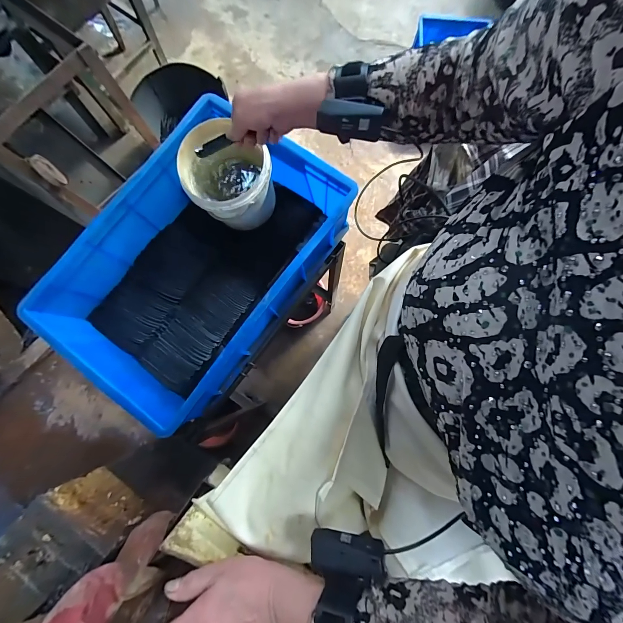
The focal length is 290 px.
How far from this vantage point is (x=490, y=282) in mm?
167

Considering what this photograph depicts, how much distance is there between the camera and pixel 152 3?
1529mm

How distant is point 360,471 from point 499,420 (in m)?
0.264

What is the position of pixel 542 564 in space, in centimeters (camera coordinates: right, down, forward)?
(12.4, 13.6, 15.6)

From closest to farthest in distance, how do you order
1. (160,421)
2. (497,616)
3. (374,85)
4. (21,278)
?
(497,616) → (374,85) → (160,421) → (21,278)

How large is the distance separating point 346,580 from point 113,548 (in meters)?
0.475

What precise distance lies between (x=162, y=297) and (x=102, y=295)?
117mm

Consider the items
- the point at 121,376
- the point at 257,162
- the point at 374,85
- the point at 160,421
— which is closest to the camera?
the point at 374,85

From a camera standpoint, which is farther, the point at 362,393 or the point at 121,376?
the point at 121,376

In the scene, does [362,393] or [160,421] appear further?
[160,421]

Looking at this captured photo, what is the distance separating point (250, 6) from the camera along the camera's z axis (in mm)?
1606

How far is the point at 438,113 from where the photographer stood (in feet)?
1.011

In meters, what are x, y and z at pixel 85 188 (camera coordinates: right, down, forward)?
(-1.068, -0.579, 1.375)

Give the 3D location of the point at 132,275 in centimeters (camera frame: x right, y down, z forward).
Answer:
(-39.0, -7.8, 63.7)

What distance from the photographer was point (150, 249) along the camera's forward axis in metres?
0.649

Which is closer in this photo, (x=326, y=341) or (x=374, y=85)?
(x=374, y=85)

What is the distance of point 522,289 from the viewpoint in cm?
15.7

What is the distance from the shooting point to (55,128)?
46.25 inches

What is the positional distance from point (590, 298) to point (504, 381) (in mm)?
59

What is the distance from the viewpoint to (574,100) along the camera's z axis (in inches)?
5.41

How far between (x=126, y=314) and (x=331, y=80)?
56.7 centimetres

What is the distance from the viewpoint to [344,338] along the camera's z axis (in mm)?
390

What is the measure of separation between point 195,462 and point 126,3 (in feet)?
6.274
